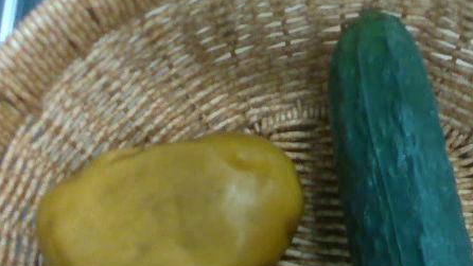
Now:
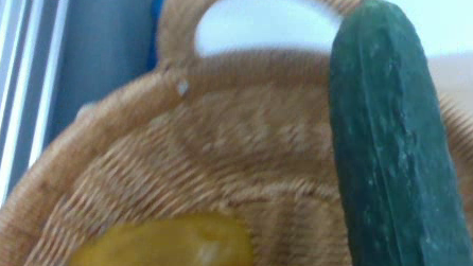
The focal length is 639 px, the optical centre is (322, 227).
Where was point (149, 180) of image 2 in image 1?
[148, 100]
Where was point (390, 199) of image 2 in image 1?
moved
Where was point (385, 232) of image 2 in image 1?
moved
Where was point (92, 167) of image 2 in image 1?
[70, 76]
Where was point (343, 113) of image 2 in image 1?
moved
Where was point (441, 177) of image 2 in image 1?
moved
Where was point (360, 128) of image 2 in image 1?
moved
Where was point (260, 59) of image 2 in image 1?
out of view
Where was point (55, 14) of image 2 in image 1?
out of view
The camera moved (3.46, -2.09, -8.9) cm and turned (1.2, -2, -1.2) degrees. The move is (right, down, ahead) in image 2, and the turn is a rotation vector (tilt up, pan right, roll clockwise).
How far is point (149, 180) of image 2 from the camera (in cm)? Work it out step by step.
Same point in image 1: (148, 100)
Lens distortion: small
Corrected for the turn = (148, 100) rotated by (-1.2, 2, 1.2) degrees = (175, 112)
Parallax in y = 112 - 180 = -68 px
Pixels from centre = 112 - 227 = -115 px
Depth = (focal length * move down - pixels from centre * move ahead) / parallax = (639 * (-2.09) - (-115) * (-8.9)) / (-68) = (-1335.51 - 1023.5) / (-68) = -2359.01 / (-68) = 34.7 cm
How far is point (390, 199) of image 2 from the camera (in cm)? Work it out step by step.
Same point in image 1: it moved, so can't triangulate
Depth by eye: about 15.9 cm
